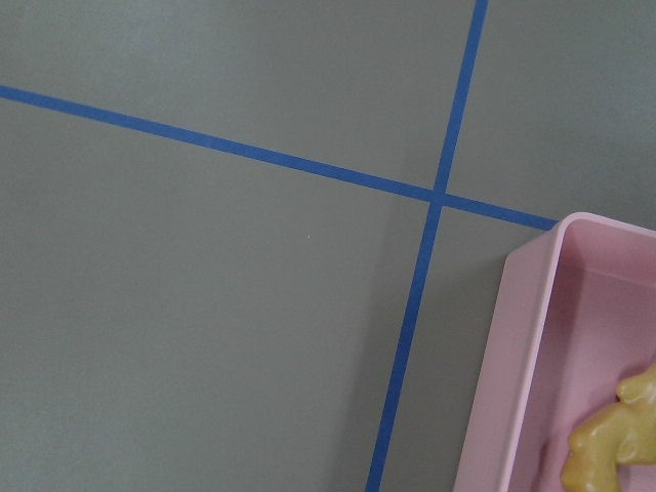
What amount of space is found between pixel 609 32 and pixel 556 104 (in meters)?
0.079

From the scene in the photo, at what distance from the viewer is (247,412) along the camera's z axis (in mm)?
356

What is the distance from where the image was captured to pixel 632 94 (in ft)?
1.264

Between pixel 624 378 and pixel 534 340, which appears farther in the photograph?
pixel 624 378

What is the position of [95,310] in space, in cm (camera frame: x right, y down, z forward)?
(-17.8, 4.7, 36.4)

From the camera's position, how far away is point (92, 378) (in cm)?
35.9

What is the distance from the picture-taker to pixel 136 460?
0.352 metres

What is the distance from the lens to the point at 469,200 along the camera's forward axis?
0.375 metres

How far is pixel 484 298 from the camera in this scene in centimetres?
36.6

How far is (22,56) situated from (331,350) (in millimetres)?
346

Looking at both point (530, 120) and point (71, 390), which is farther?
point (530, 120)

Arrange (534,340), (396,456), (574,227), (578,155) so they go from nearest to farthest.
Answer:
(534,340), (574,227), (396,456), (578,155)

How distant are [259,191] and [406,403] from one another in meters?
0.197

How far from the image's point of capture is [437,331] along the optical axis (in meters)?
0.363

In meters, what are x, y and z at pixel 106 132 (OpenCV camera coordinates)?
(-0.178, -0.093, 0.381)

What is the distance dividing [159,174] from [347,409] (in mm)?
233

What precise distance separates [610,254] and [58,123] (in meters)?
0.425

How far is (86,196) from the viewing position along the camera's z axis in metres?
0.375

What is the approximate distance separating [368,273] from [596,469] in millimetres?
210

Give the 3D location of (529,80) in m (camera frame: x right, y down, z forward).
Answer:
(0.163, -0.137, 0.387)

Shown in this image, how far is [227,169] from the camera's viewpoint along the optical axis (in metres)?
0.377

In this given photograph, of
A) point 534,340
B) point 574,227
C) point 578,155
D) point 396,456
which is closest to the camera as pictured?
point 534,340

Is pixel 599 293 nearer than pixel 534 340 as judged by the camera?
No
